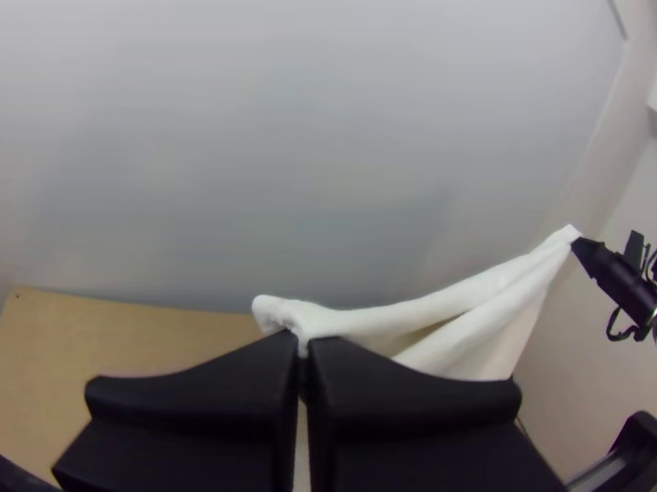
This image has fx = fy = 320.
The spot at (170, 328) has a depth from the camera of 0.54 metres.
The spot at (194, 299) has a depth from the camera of 0.60 metres.
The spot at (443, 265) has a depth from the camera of 0.84 metres.
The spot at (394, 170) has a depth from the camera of 0.58 metres.
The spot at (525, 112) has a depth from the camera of 0.59 metres.
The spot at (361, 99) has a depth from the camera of 0.47 metres.
